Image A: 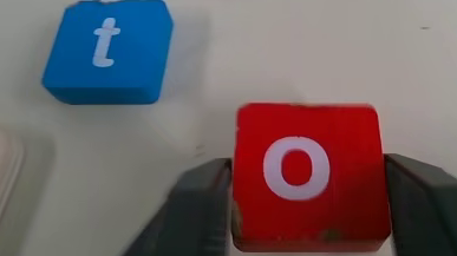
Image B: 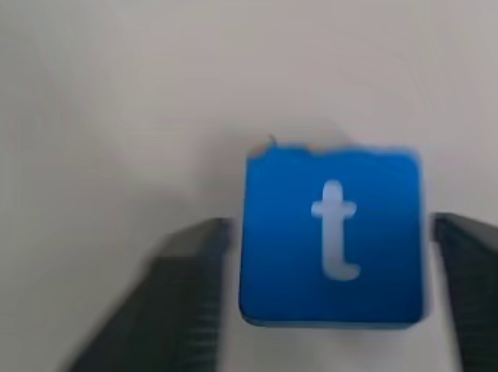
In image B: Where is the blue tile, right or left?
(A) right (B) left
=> A
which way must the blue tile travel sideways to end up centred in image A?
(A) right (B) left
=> A
